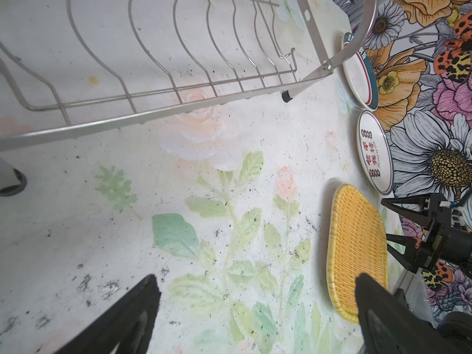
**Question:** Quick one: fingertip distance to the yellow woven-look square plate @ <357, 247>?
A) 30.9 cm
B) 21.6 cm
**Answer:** A

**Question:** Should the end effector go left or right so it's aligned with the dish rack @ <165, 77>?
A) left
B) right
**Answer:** A

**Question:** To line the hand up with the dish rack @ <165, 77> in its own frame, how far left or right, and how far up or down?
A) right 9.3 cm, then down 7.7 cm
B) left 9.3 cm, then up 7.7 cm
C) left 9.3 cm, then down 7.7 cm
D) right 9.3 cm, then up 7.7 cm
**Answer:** B

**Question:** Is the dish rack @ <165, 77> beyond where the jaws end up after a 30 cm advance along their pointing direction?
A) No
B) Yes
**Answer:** A

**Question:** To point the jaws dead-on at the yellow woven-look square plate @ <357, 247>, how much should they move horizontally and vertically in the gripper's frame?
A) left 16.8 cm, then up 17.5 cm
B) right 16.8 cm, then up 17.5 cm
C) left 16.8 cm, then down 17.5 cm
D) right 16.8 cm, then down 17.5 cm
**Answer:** D

